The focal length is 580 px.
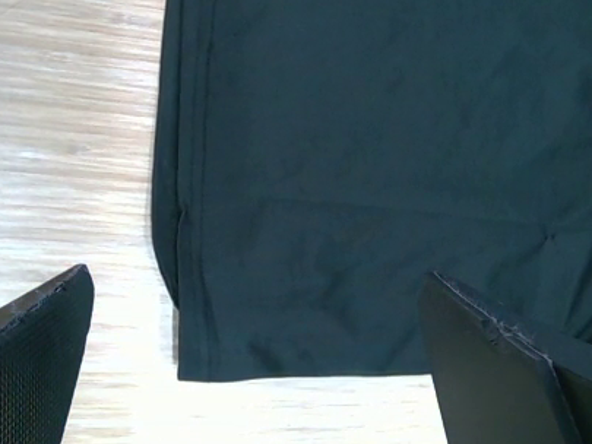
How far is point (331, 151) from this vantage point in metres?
0.324

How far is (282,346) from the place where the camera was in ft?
1.109

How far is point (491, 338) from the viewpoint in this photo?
0.103 m

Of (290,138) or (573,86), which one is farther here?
(573,86)

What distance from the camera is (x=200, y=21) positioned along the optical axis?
0.962 feet

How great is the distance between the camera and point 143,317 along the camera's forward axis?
31.5cm

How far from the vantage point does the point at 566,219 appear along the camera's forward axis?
14.65 inches

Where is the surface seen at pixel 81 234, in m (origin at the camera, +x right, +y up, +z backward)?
(-0.113, -0.007, -0.299)

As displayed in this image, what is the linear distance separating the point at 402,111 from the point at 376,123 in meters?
0.017

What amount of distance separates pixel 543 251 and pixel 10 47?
331 mm

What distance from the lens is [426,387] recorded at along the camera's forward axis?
1.213 feet

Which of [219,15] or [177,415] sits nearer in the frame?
[219,15]

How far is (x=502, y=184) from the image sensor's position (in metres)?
0.356

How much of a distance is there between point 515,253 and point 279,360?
0.532 feet

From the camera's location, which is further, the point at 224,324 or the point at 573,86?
the point at 573,86

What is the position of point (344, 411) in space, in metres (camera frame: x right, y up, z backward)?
(0.030, -0.117, -0.358)

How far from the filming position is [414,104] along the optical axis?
33.2 centimetres

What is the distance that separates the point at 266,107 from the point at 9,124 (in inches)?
5.19

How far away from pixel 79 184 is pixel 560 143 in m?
0.287

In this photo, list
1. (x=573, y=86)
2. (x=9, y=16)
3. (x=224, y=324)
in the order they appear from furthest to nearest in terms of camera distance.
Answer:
(x=573, y=86) → (x=224, y=324) → (x=9, y=16)

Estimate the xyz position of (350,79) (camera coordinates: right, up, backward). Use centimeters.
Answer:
(3.0, 7.9, -31.9)

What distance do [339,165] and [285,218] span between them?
43mm

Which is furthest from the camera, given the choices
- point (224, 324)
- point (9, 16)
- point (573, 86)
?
point (573, 86)
